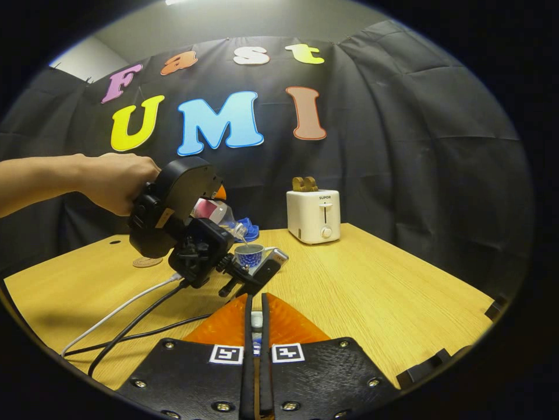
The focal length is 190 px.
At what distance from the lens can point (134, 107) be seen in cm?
58.1

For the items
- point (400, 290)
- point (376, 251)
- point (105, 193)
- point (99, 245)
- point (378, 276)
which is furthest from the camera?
point (99, 245)

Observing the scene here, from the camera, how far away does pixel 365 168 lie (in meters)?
0.743

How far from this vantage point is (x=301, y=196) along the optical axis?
52.1 cm

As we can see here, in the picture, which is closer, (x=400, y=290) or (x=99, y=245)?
(x=400, y=290)

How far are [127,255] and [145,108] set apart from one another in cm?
76.6

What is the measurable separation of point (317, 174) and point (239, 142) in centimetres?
34.5

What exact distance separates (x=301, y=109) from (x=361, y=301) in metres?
0.805

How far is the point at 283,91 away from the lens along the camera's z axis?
27.13 inches

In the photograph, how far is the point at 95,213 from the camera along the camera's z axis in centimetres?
61.4

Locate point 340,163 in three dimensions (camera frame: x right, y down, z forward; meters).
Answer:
(0.265, -0.223, 0.749)

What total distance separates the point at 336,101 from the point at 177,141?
75.0 centimetres

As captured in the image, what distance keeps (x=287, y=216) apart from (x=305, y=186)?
160 mm

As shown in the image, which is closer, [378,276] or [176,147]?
[378,276]

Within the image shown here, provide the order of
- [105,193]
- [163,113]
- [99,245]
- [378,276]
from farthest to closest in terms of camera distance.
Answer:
[163,113], [99,245], [378,276], [105,193]

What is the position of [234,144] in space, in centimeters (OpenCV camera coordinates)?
(-17.3, -29.6, 68.7)

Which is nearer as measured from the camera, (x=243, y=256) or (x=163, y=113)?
(x=243, y=256)

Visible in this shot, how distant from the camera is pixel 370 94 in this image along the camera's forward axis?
2.185ft

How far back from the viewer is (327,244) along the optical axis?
1.705ft

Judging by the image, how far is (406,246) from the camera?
586mm

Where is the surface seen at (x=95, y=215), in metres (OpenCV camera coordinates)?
(-0.954, 0.024, 0.612)

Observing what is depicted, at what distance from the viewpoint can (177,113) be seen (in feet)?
2.081

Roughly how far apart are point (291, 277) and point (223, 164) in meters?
0.553
